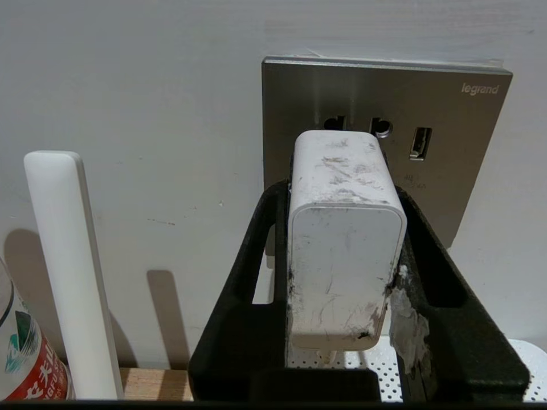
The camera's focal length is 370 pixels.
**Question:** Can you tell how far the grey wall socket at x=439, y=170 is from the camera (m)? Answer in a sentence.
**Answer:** The range from the camera to the grey wall socket at x=439, y=170 is 0.143m.

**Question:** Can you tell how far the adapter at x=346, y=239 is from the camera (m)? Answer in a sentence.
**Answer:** The range from the camera to the adapter at x=346, y=239 is 0.097m.

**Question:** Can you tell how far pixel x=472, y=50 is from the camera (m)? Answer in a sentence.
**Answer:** The range from the camera to pixel x=472, y=50 is 0.126m.

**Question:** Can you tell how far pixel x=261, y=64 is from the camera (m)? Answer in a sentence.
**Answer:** The range from the camera to pixel x=261, y=64 is 0.136m.

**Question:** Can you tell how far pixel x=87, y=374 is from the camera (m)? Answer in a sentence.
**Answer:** The range from the camera to pixel x=87, y=374 is 0.123m.

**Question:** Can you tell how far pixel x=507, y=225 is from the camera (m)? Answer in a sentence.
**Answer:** The range from the camera to pixel x=507, y=225 is 0.164m.

